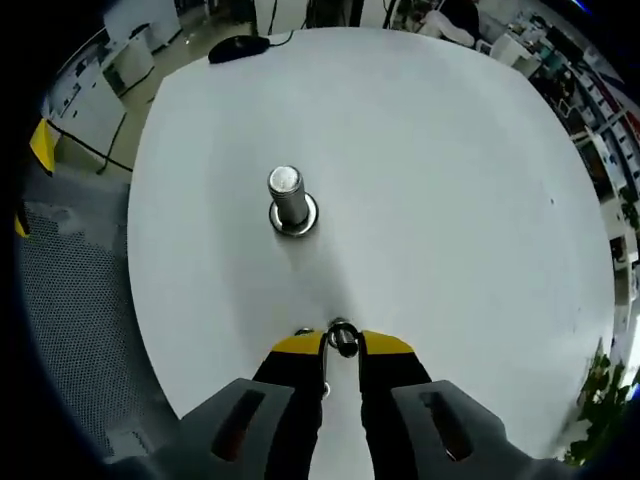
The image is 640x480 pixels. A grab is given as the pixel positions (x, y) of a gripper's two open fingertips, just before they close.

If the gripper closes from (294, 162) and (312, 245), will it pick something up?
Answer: Yes

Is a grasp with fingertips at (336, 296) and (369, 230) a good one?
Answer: No

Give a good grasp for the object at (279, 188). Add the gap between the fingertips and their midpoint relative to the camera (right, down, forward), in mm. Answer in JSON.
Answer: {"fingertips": [[260, 212], [321, 193]], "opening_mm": 40, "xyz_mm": [-27, -24, 131]}

